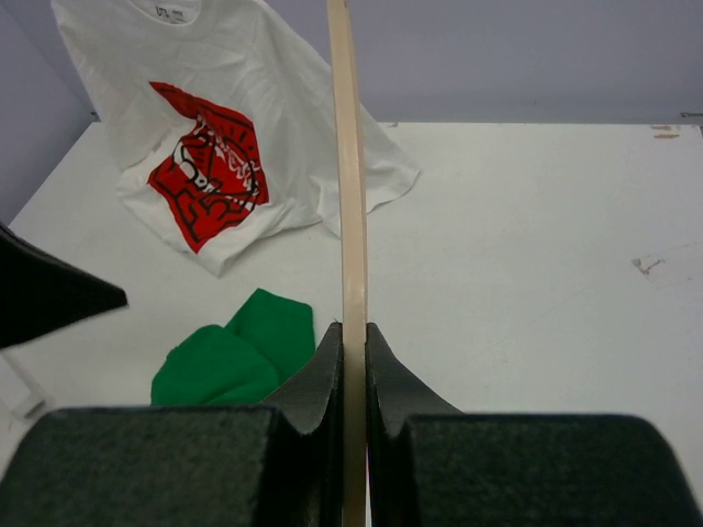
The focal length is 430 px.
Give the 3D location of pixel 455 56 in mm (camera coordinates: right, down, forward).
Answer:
(145, -326, 654)

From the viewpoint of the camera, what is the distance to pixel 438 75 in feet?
2.252

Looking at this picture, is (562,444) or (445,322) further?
(445,322)

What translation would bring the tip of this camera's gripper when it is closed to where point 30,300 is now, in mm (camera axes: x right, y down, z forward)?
(-211, 1, 126)

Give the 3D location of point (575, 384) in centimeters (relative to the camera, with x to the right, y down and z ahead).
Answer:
(22.6, 12.1, 45.1)

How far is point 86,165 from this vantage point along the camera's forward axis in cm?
82.2

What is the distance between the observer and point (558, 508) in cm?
3.0

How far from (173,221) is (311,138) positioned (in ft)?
0.924

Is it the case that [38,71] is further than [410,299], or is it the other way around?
[38,71]

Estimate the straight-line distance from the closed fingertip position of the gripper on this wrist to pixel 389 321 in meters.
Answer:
0.384

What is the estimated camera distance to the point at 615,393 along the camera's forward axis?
439mm

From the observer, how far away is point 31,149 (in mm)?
828

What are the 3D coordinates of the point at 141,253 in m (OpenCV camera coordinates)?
(-0.341, -0.027, 0.668)

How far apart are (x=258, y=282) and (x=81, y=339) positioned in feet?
0.852

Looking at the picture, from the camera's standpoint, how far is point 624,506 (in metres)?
0.030

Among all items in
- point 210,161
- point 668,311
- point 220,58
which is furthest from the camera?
point 210,161

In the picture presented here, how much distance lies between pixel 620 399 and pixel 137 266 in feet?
2.152

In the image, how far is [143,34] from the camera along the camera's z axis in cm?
56.7

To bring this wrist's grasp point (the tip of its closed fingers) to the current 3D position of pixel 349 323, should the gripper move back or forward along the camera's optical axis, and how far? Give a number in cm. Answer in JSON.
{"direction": "back", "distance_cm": 2.6}

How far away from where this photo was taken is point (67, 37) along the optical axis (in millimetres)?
642

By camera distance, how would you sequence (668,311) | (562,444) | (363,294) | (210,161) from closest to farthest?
(562,444), (363,294), (668,311), (210,161)

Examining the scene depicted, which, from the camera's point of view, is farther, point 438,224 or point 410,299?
point 438,224

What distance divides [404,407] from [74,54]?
2.687 ft

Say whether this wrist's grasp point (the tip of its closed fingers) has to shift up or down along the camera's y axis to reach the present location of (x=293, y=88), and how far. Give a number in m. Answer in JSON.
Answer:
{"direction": "up", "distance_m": 0.230}

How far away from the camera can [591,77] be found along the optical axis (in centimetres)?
63.6

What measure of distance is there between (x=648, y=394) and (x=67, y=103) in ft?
3.670

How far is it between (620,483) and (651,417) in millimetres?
492
